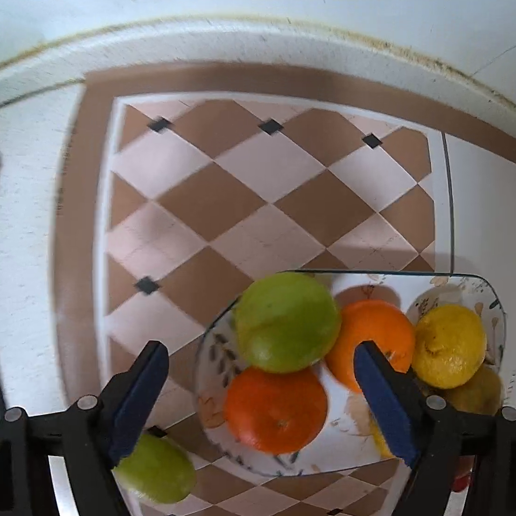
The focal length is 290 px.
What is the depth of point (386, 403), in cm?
8.2
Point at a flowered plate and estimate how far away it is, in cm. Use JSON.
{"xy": [344, 445], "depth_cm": 19.0}
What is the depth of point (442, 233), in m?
0.210
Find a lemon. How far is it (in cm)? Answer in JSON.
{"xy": [450, 335], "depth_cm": 15.2}
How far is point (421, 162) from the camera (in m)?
0.206
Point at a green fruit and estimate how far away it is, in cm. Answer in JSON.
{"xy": [287, 316], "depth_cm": 13.0}
